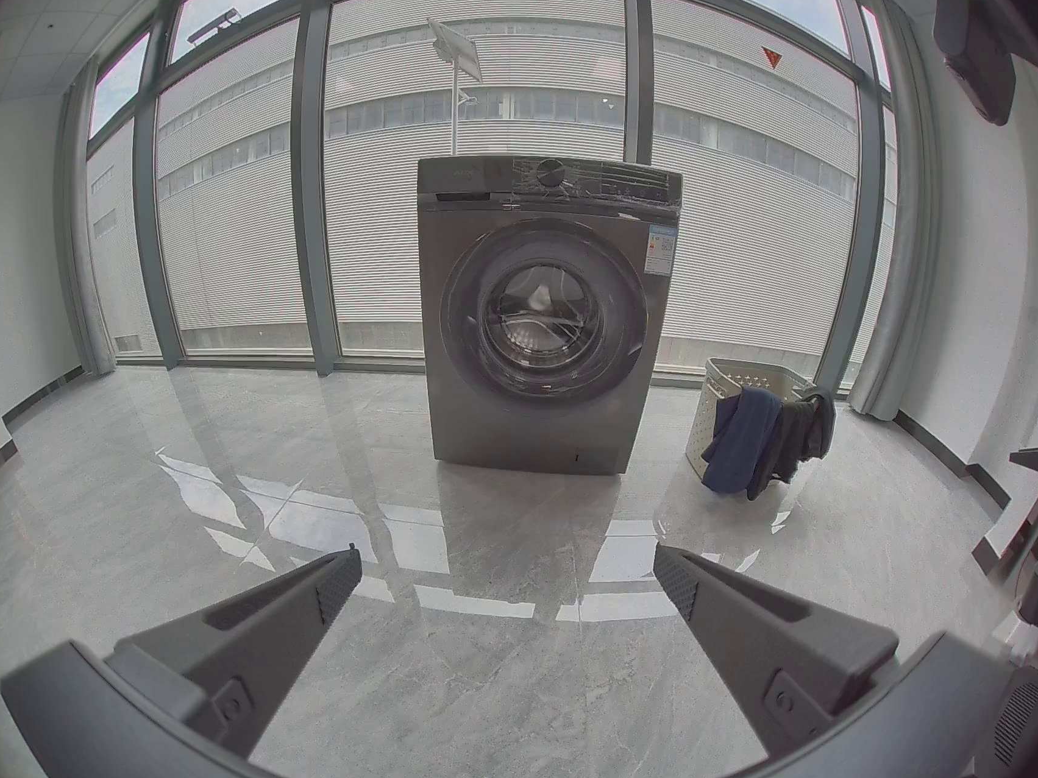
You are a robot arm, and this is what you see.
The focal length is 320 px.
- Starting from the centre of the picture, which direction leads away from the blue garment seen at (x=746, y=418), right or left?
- left
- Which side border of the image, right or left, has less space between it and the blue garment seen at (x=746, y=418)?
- right
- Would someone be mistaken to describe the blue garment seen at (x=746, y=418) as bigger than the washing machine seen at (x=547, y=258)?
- yes
